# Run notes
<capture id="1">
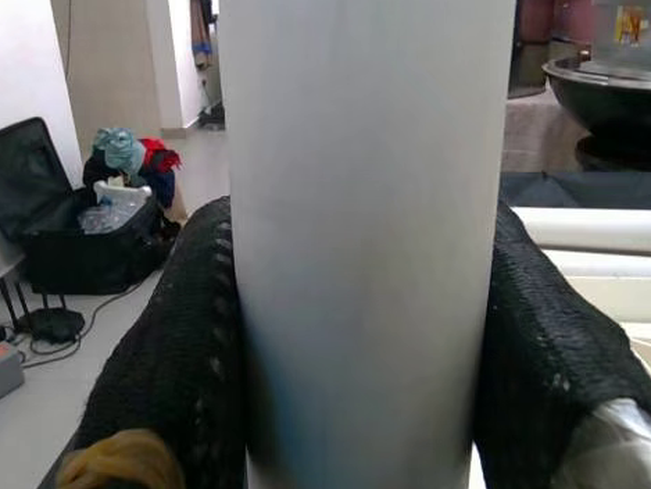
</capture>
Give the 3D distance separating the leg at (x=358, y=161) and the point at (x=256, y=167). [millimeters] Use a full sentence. The straight-line distance between the leg at (x=358, y=161) and the point at (x=256, y=167) is 12 mm.
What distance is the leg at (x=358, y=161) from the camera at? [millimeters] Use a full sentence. The camera is separated from the leg at (x=358, y=161) by 56 mm.
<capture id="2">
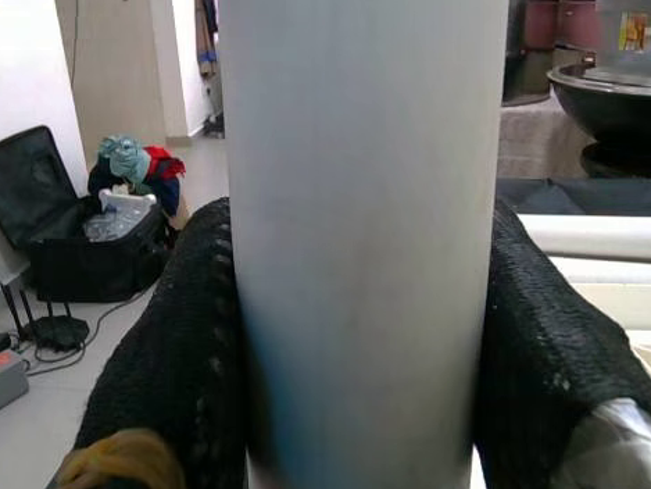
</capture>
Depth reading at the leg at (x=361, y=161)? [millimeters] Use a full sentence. The distance between the lens and the leg at (x=361, y=161) is 58 mm.
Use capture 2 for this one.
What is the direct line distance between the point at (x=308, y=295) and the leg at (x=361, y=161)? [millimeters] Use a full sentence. The actual distance between the point at (x=308, y=295) and the leg at (x=361, y=161) is close to 16 mm.
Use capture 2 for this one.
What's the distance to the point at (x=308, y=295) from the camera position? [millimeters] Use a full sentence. Looking through the camera, the point at (x=308, y=295) is about 63 mm away.
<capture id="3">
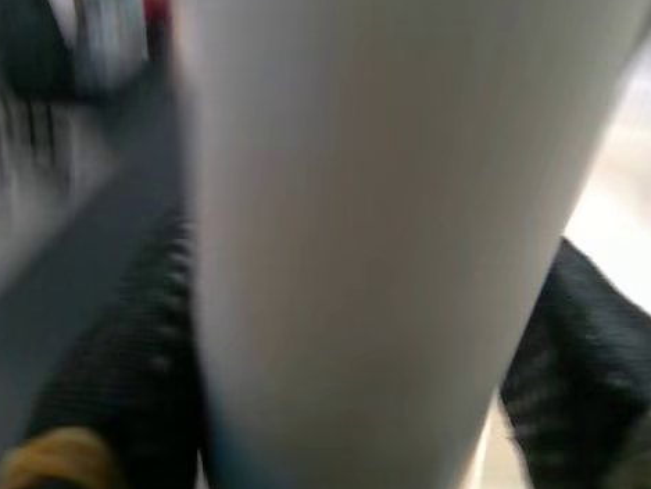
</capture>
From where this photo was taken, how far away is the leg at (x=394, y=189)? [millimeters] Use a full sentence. The camera is separated from the leg at (x=394, y=189) by 55 mm.
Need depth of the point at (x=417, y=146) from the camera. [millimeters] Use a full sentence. The distance from the camera to the point at (x=417, y=146) comes out to 53 mm.
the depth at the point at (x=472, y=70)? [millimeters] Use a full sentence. Along the camera's viewing axis, the point at (x=472, y=70) is 49 mm out.
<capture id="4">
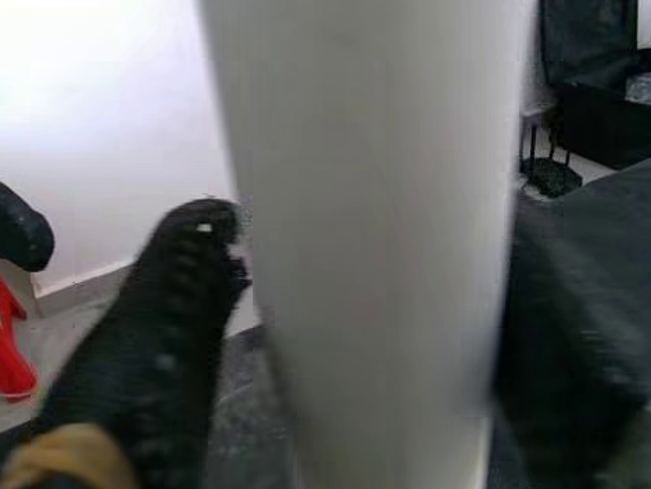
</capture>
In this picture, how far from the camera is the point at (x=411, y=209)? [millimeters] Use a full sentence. In this image, the depth of the point at (x=411, y=209) is roughly 58 mm.
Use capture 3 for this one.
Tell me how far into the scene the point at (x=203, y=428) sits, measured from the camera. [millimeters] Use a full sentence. The picture puts the point at (x=203, y=428) at a depth of 64 mm.
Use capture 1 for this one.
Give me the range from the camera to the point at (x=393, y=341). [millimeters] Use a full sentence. The distance between the lens and the point at (x=393, y=341) is 62 mm.
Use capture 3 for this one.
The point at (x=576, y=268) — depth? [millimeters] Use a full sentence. The point at (x=576, y=268) has a depth from the camera of 71 mm.
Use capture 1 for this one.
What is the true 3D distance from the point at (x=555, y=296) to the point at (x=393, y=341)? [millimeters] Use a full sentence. distance from the point at (x=555, y=296) to the point at (x=393, y=341) is roughly 20 mm
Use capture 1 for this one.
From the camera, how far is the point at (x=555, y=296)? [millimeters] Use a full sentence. The distance from the camera to the point at (x=555, y=296) comes out to 66 mm.
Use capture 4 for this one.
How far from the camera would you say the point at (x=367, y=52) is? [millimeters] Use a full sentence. The camera sees the point at (x=367, y=52) at a depth of 55 mm.
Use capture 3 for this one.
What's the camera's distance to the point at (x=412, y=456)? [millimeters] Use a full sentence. The camera sees the point at (x=412, y=456) at a depth of 62 mm.
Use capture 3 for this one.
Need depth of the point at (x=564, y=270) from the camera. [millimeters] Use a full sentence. The point at (x=564, y=270) appears at a camera distance of 71 mm.
